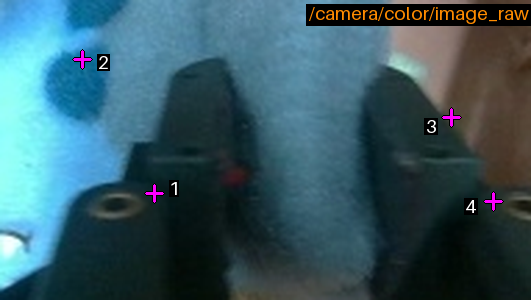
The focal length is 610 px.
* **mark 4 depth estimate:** 0.07 meters
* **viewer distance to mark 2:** 0.09 meters
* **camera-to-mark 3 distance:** 0.16 meters
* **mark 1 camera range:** 0.07 meters
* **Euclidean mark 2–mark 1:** 0.03 meters
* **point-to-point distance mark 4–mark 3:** 0.09 meters
